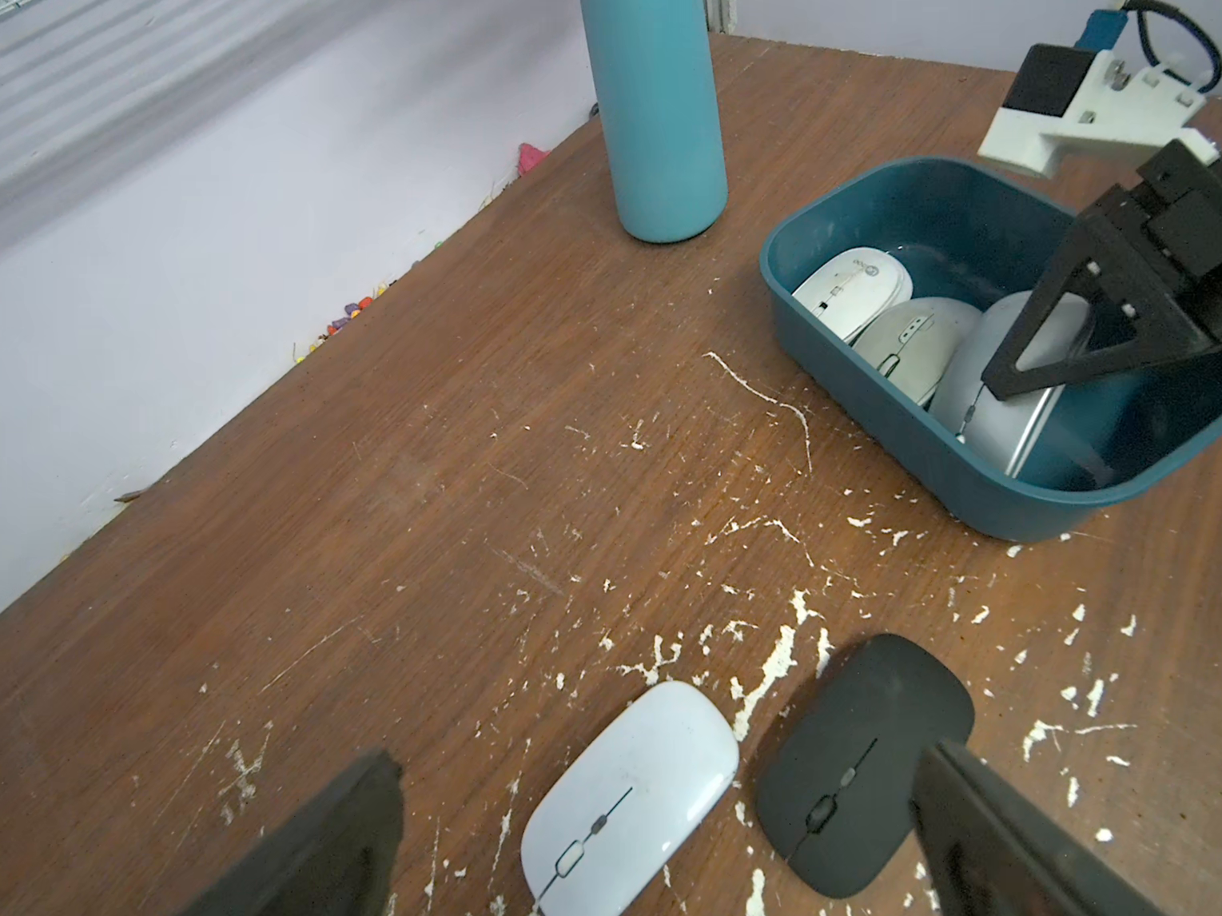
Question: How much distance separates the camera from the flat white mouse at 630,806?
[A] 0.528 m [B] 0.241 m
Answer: [B]

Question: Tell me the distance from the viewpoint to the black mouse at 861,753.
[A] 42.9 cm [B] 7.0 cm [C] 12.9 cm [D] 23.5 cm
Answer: [D]

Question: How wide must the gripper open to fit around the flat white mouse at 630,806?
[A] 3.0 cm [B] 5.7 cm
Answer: [B]

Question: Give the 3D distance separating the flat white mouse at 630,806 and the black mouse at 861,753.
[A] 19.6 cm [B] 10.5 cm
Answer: [B]

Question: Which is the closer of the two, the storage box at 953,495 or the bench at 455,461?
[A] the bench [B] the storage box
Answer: [B]

